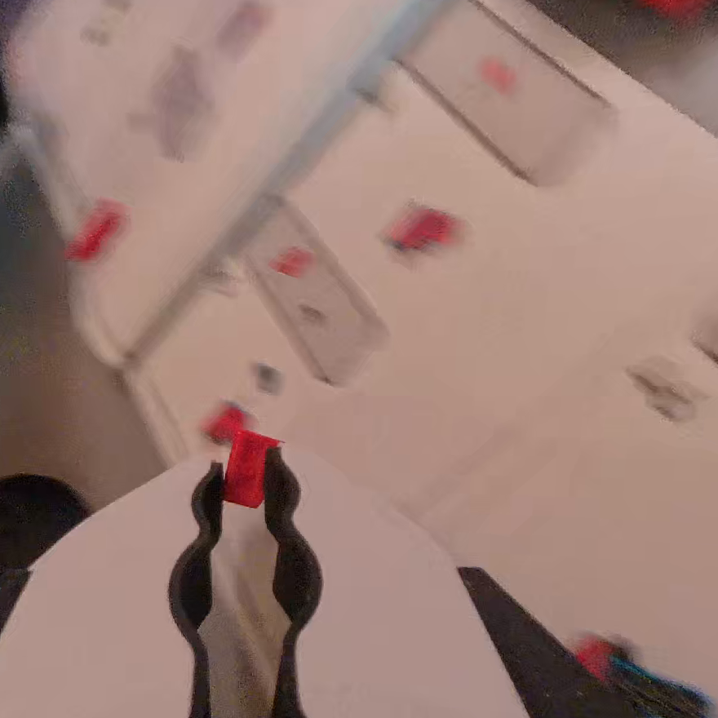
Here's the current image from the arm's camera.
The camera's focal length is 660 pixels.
point <606, 486> z-depth	0.116 metres
proximity winner point <389, 319> vs point <5, 59>	Point <389, 319>
point <613, 274> depth estimate	0.129 metres
